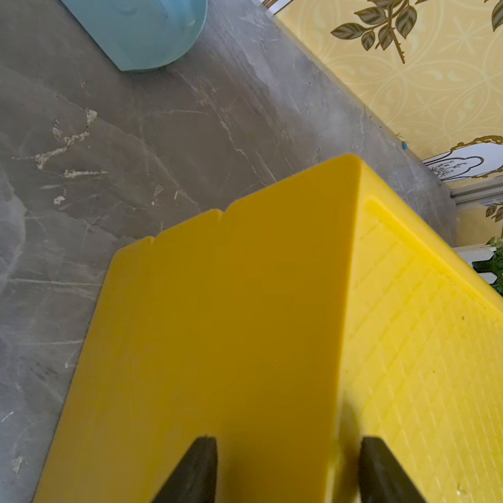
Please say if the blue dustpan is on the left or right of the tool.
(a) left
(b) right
a
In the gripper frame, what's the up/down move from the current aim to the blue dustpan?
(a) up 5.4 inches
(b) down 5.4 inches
a
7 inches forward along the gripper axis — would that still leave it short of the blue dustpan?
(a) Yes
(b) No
a
